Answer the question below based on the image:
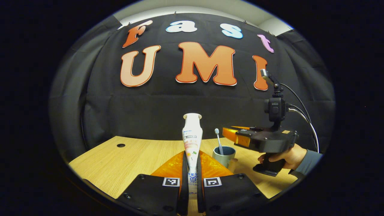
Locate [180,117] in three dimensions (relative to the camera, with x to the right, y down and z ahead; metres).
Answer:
(-0.072, 0.059, 0.597)

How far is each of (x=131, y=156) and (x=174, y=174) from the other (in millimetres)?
443

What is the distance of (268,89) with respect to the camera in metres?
0.612

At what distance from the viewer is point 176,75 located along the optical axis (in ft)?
1.777

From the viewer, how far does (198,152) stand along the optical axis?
0.394 feet

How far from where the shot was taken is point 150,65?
51.2 cm

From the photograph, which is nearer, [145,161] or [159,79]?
[145,161]

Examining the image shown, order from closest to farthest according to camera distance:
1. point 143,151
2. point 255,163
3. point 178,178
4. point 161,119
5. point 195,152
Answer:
point 178,178 → point 195,152 → point 255,163 → point 143,151 → point 161,119

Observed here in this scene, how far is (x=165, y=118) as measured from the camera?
58.8cm

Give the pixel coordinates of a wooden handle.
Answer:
(232, 164)

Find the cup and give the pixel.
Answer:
(224, 155)

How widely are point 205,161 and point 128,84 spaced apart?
67.5 cm

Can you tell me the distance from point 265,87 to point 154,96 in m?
0.857

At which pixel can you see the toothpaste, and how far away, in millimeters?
(191, 134), 133 millimeters

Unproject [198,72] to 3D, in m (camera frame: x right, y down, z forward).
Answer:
(0.038, -0.262, 0.547)

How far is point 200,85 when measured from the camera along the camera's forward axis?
57.0 centimetres

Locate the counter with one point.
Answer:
(134, 157)

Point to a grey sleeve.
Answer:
(309, 159)

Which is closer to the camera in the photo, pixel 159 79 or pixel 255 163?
pixel 255 163

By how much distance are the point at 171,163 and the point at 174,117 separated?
507mm

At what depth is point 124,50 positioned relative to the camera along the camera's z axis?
1.555 feet

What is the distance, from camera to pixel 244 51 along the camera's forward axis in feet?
1.723
